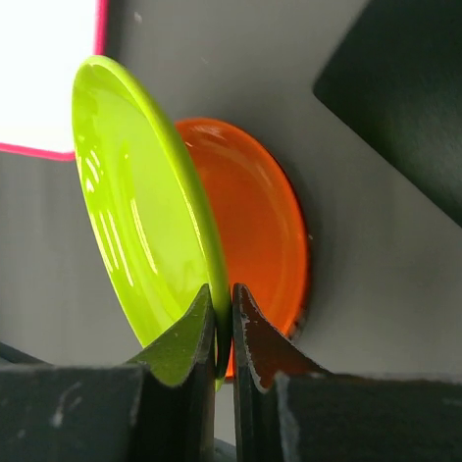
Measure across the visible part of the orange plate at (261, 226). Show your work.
Physical size: about 11.4 cm
Opposite edges: (222, 121), (294, 330)
Size in the image = sqrt((294 - 222)^2 + (330 - 121)^2) = 221 px
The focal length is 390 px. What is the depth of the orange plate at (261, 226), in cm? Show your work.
Distance = focal length * physical size / size in the image = 390 * 11.4 / 221 = 20.1 cm
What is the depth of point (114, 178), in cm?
21.5
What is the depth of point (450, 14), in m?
0.155
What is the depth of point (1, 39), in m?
0.269
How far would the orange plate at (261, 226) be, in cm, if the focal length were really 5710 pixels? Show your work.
Distance = focal length * physical size / size in the image = 5710 * 11.4 / 221 = 294.5 cm
